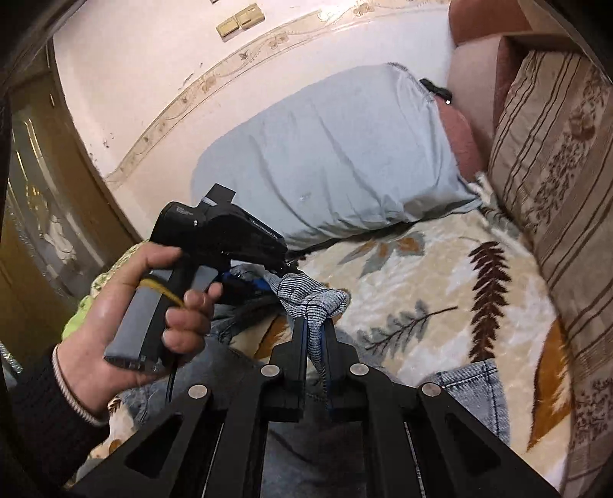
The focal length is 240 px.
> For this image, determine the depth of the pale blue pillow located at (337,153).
It's about 401 mm away.
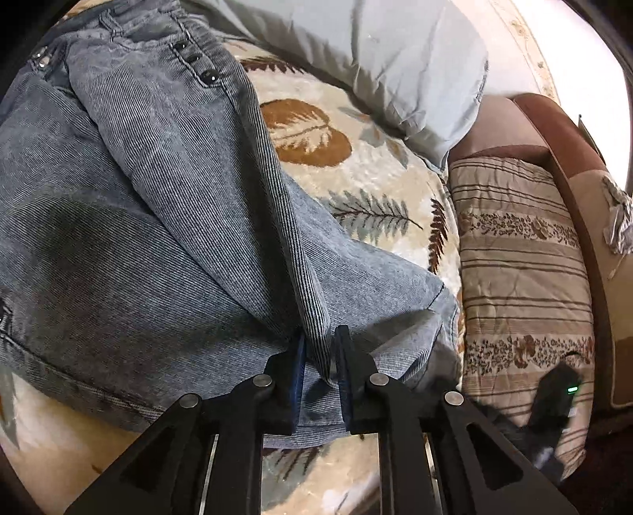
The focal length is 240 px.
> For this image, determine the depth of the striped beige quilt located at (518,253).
It's about 349 mm away.
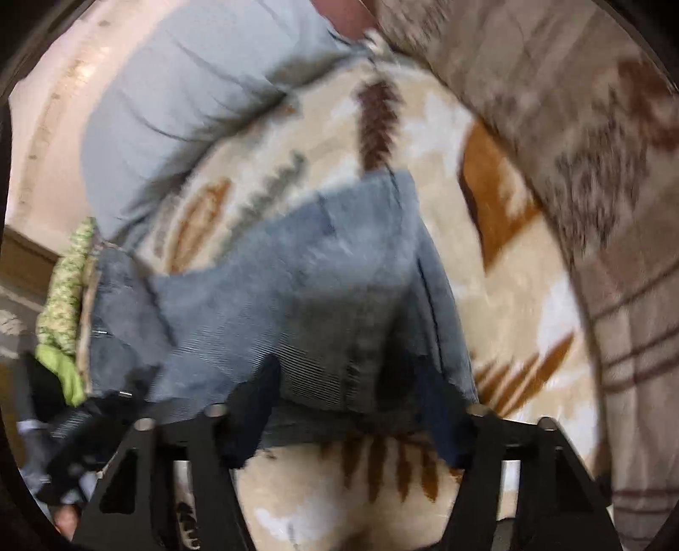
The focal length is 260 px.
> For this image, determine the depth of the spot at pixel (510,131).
It's about 156 mm away.
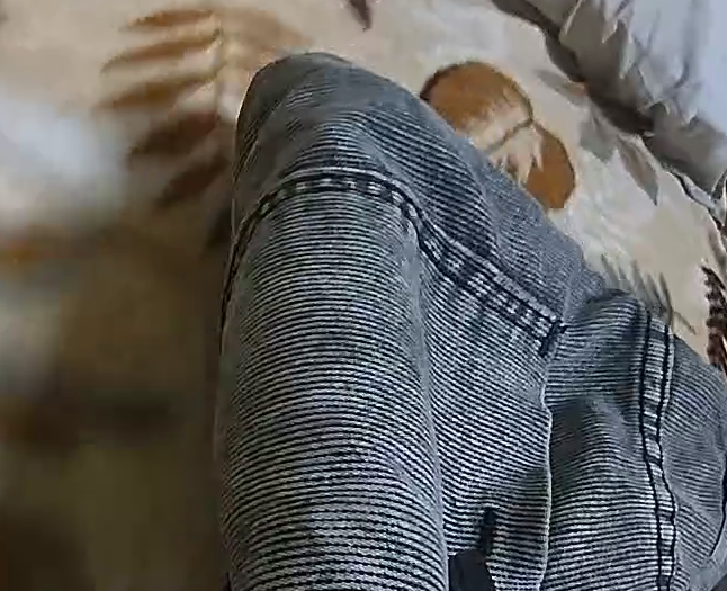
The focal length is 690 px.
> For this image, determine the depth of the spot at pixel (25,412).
It's about 125 mm away.
